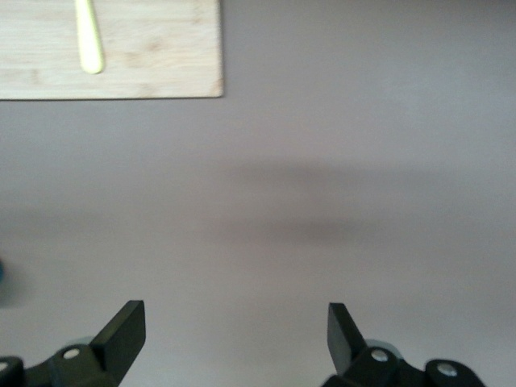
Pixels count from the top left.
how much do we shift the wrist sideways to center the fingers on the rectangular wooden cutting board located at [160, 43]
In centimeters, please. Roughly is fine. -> left 12 centimeters
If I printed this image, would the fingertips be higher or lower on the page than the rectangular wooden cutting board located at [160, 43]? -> lower
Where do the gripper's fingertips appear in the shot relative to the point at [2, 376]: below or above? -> above
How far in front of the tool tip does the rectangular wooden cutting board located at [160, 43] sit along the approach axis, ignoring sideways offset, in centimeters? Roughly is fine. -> 27 centimeters
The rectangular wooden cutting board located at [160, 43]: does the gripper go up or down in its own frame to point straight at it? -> up
